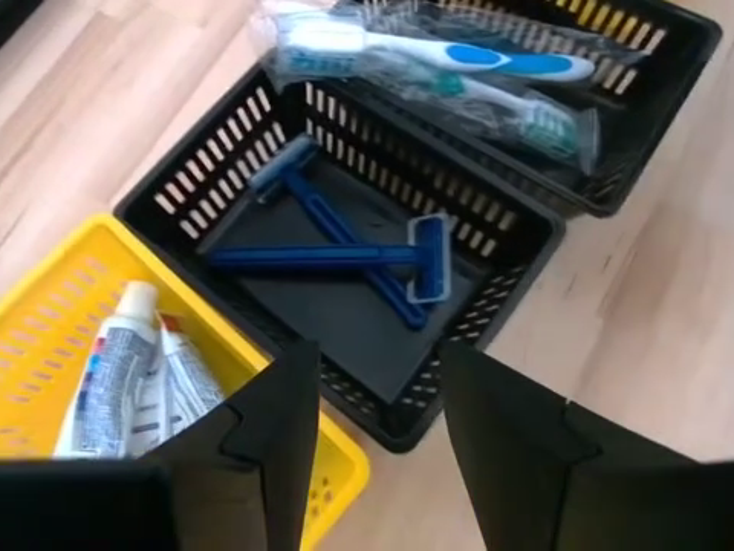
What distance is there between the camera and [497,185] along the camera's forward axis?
0.673 ft

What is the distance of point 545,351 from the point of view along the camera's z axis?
237 mm

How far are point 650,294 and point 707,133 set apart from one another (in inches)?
3.90

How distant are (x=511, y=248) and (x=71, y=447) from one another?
0.20 m

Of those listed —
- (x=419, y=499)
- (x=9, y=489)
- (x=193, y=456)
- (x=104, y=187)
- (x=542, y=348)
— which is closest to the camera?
(x=9, y=489)

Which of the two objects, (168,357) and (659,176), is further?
(659,176)

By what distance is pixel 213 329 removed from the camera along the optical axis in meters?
0.19

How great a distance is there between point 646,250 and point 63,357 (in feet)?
0.92

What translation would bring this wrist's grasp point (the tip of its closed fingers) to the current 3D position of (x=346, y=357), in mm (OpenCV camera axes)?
(-14, 19, 125)

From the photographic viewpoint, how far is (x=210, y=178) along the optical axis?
23.3 centimetres

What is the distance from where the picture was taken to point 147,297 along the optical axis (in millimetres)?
218

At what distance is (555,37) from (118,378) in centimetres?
26.2

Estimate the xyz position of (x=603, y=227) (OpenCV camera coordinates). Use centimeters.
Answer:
(11.9, -2.4, 25.7)

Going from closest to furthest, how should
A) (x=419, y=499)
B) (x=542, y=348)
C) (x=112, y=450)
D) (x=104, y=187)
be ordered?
(x=112, y=450) → (x=419, y=499) → (x=542, y=348) → (x=104, y=187)

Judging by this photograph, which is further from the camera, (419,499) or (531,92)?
(531,92)

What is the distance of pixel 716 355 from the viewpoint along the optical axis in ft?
0.78

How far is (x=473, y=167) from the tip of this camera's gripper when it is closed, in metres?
0.12

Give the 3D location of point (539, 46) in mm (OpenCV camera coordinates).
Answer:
(85, -114, 252)

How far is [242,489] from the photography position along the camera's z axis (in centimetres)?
5.2

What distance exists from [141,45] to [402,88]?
17.7 cm

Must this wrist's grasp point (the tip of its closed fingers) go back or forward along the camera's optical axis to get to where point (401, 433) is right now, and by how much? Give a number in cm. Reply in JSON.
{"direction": "forward", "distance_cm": 6.8}

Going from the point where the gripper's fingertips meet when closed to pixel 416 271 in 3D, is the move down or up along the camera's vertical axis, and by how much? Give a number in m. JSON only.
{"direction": "up", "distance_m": 0.022}

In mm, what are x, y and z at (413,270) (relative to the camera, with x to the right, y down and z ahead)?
(22, -2, 237)

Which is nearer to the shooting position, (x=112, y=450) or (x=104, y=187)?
(x=112, y=450)

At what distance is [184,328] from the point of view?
224 mm

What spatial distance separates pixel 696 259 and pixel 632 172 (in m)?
0.08

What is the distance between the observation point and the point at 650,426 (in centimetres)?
22.7
